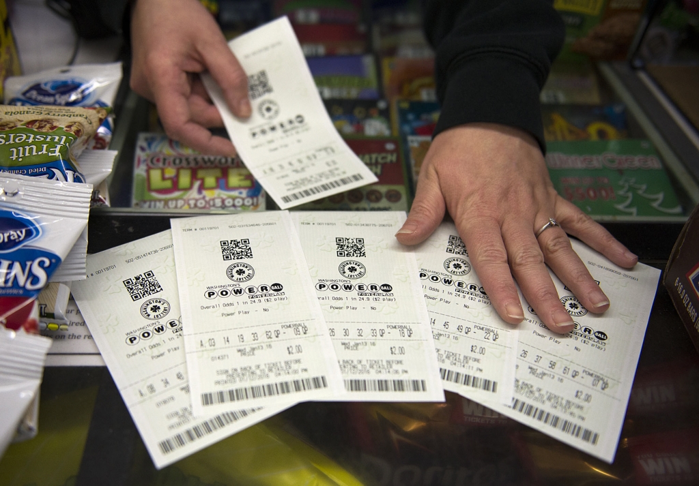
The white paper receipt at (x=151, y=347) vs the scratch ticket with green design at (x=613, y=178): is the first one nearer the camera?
Yep
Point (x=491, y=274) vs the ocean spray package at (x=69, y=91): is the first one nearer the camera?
Yep
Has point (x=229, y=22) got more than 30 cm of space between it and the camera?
Yep
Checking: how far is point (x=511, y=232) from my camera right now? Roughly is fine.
Looks like 42 cm.
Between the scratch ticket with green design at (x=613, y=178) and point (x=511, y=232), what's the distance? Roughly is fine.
About 15 cm.
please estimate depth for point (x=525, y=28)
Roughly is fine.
About 51 cm from the camera.
